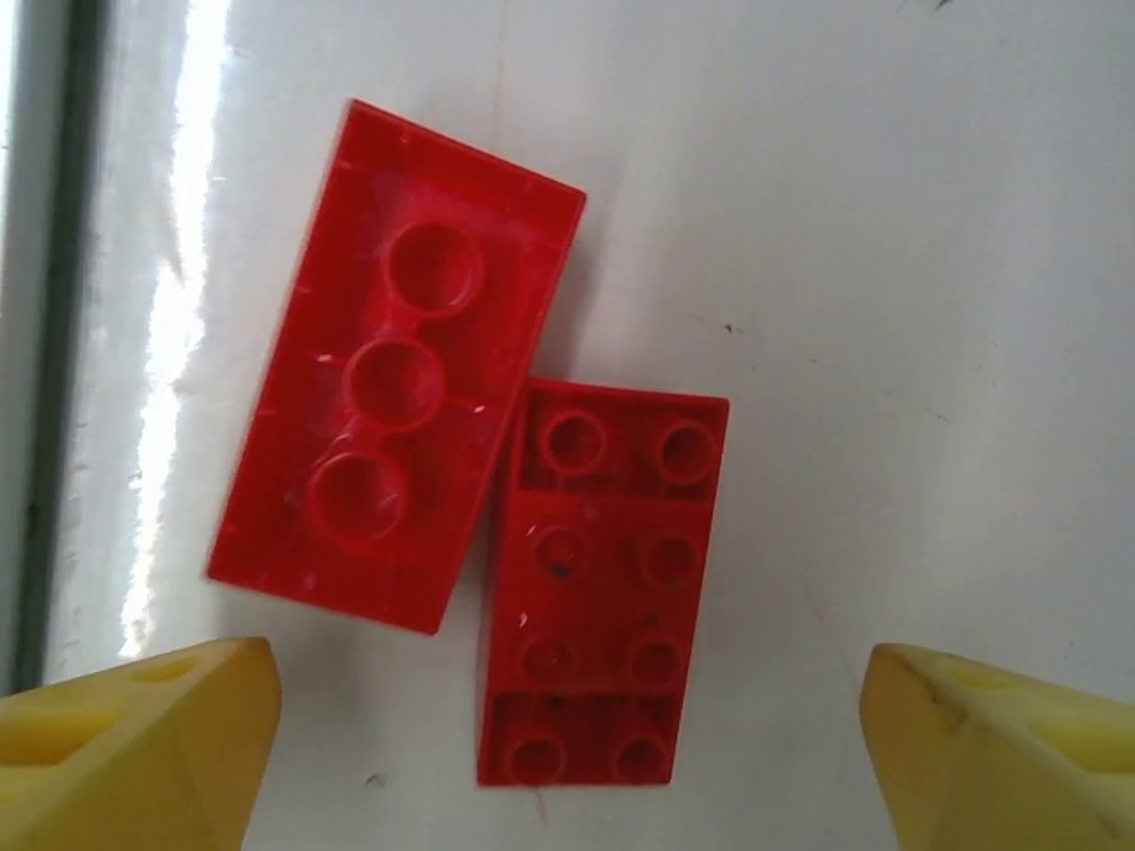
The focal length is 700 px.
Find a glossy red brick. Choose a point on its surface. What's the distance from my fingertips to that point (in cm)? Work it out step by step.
Where the fingertips would meet: at (574, 674), depth ≈ 9.4 cm
Glossy red brick: at (438, 243), depth ≈ 9.0 cm
Forward = object depth - fingertip depth = 9.0 - 9.4 = -0.4 cm
Right of the fingertips ≈ -1.8 cm
Down from the fingertips ≈ -5.7 cm
Distance = √(forward² + right² + down²) = √((-0.4)² + (-1.8)² + (-5.7)²) = 6.0 cm
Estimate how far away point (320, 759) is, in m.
0.121
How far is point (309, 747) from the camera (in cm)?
12.0
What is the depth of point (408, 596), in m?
0.095
